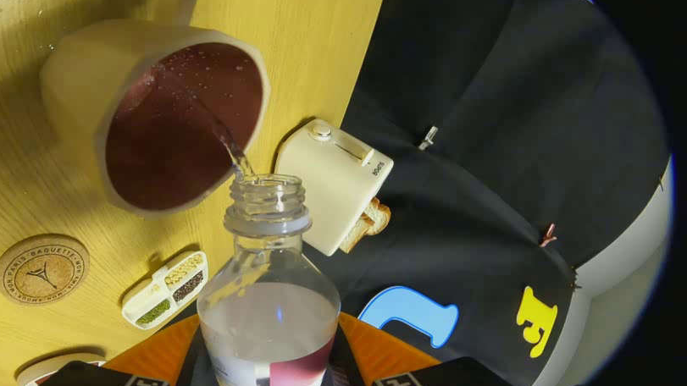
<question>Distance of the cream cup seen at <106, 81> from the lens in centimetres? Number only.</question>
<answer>4.3</answer>
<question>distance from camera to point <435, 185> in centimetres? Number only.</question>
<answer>103.4</answer>
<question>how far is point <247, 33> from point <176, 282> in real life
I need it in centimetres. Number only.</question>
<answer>34.1</answer>
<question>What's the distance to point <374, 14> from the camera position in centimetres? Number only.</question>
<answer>48.0</answer>
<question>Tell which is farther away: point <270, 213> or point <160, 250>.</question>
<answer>point <160, 250></answer>
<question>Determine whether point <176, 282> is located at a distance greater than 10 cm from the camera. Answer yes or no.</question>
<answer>Yes</answer>
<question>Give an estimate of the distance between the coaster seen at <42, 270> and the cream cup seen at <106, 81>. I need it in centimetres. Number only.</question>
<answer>20.1</answer>
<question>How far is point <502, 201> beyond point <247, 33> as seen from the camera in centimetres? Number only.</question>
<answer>88.7</answer>
